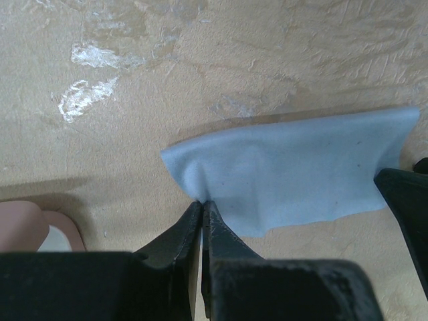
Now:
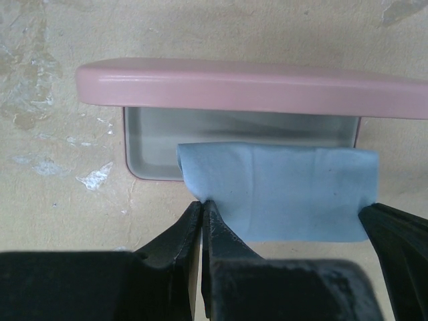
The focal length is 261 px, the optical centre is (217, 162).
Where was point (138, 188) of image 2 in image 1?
out of view
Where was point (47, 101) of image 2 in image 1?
out of view
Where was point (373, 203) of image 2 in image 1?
moved
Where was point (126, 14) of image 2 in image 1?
out of view
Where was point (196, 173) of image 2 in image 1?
moved
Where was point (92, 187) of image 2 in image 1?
out of view
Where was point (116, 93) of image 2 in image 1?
moved
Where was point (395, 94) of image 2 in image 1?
out of view
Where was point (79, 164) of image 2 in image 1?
out of view
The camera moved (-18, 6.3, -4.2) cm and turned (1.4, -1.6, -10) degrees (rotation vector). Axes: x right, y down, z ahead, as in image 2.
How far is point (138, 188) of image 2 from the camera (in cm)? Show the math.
Match in image 1: out of view, so can't triangulate
Estimated depth ≈ 20.3 cm
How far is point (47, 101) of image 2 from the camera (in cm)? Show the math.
Match in image 1: out of view, so can't triangulate
Estimated depth ≈ 18.2 cm
